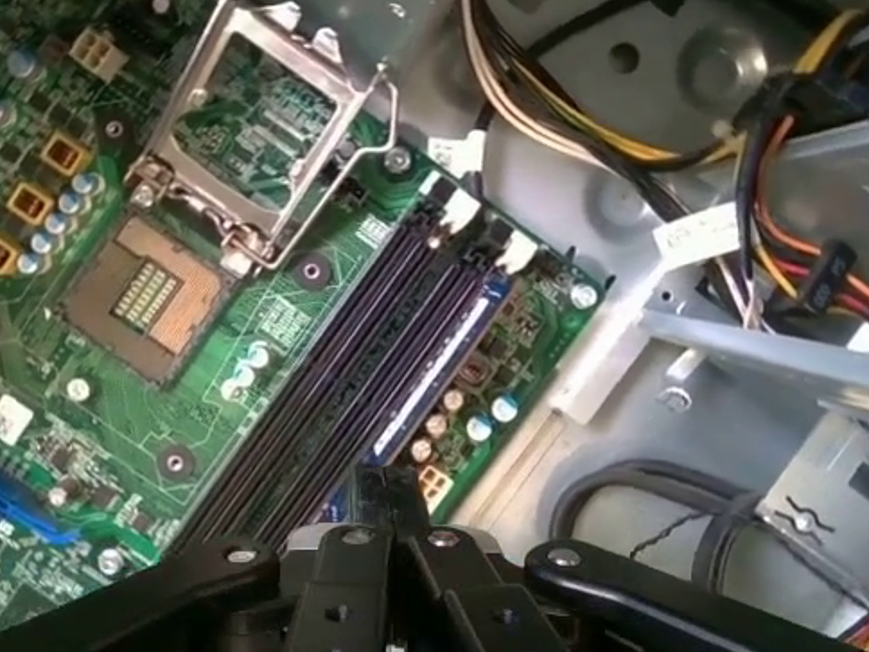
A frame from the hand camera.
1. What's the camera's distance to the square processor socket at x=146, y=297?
22.2cm
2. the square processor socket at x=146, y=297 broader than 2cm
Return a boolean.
True
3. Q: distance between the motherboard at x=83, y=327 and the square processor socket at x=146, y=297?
2.2cm
